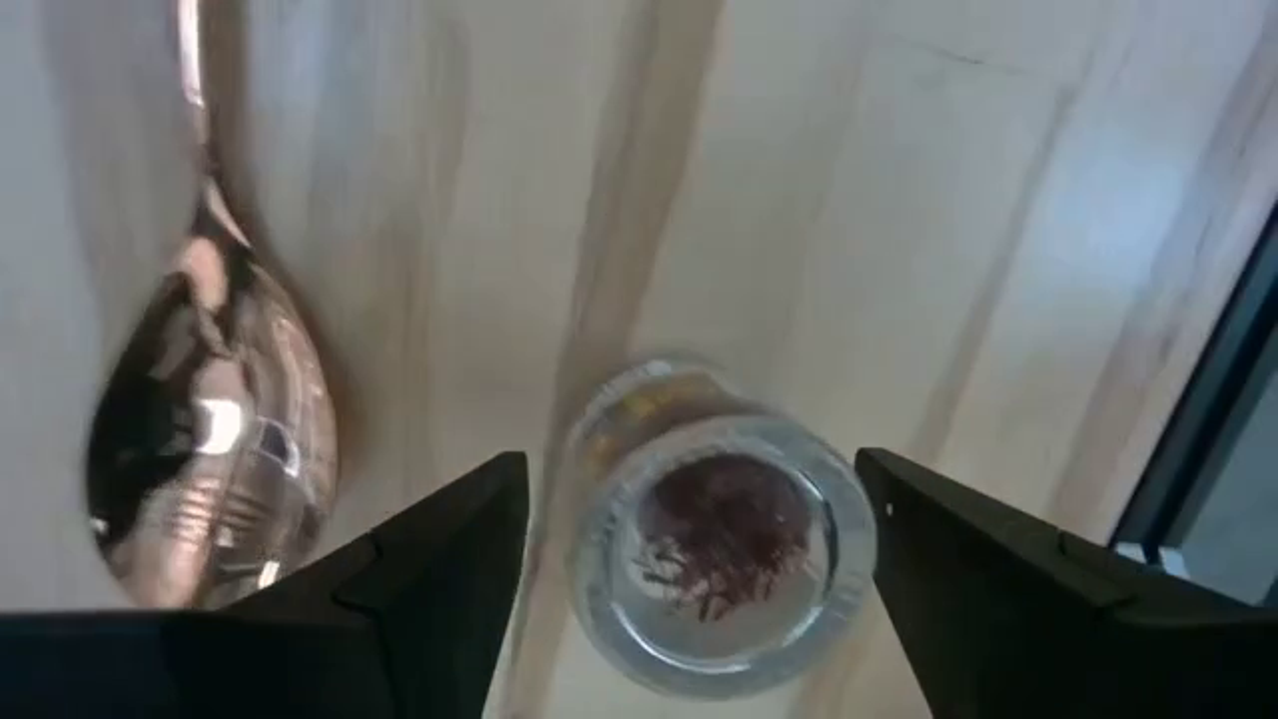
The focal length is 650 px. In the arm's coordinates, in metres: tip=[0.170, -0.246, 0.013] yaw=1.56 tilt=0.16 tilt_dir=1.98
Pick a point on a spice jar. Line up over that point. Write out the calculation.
Spice jar: at (721, 558)
Where the gripper would land: (702, 478)
Offset right in the image ~ 0.001 m
Offset up in the image ~ -0.009 m
Image right, in the arm's axes = (cos(yaw), sin(yaw)) = (cos(1.56), sin(1.56)) = (0.011, 1.000)
Image up, in the arm's axes = (-sin(yaw), cos(yaw)) = (-1.000, 0.011)
Move = offset right * image right + offset up * image up = 0.001 * (0.011, 1.000) + (-0.009) * (-1.000, 0.011) = (0.009, 0.001) m
New position = tip + move = (0.170, -0.246) + (0.009, 0.001) = (0.179, -0.245) m
Length of the move = sqrt(0.009**2 + 0.001**2) = 0.009 m
Lined up before the move (within 0.02 m)? 0.009 < 0.02, so yes
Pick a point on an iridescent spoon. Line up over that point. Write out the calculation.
Iridescent spoon: at (214, 430)
Where the gripper would land: (702, 478)
Offset right in the image ~ -0.087 m
Offset up in the image ~ 0.005 m
Image right, in the arm's axes = (cos(yaw), sin(yaw)) = (cos(1.56), sin(1.56)) = (0.011, 1.000)
Image up, in the arm's axes = (-sin(yaw), cos(yaw)) = (-1.000, 0.011)
Move = offset right * image right + offset up * image up = -0.087 * (0.011, 1.000) + 0.005 * (-1.000, 0.011) = (-0.006, -0.087) m
New position = tip + move = (0.170, -0.246) + (-0.006, -0.087) = (0.164, -0.333) m
Length of the move = sqrt((-0.006)**2 + (-0.087)**2) = 0.087 m
Lined up before the move (within 0.02 m)? 0.087 >= 0.02, so no
